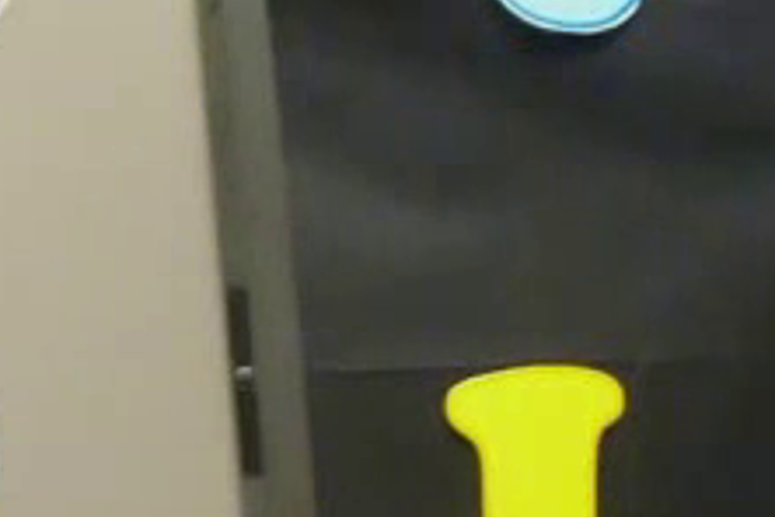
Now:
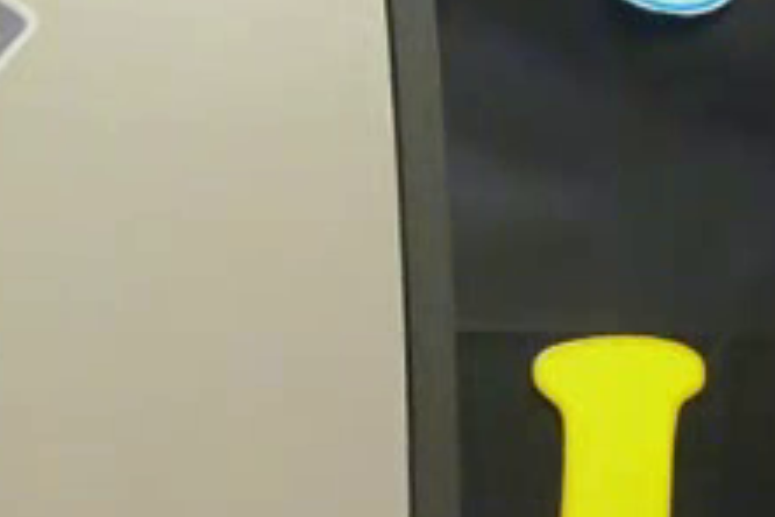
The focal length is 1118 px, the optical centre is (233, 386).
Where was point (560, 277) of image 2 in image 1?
[467, 308]
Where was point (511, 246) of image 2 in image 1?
[413, 279]
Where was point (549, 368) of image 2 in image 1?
[462, 402]
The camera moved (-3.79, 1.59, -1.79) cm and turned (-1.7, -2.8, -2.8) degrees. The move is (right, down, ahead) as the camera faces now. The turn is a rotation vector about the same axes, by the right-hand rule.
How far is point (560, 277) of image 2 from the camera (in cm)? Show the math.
Match in image 1: (467, 308)
Lens distortion: too large to triangulate
Estimated depth ≈ 99.2 cm
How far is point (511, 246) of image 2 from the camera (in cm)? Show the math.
Match in image 1: (413, 279)
Lens distortion: too large to triangulate
Estimated depth ≈ 99.0 cm
